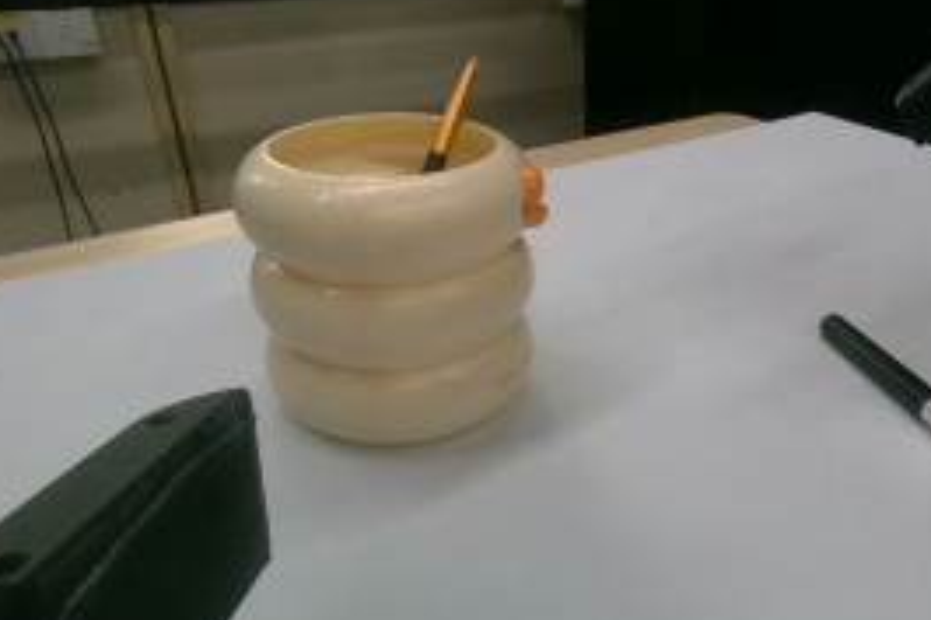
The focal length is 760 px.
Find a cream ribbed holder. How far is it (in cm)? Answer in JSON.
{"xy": [393, 267], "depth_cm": 23.4}
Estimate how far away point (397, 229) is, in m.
0.229
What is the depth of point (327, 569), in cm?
23.0
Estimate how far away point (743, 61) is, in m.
1.425
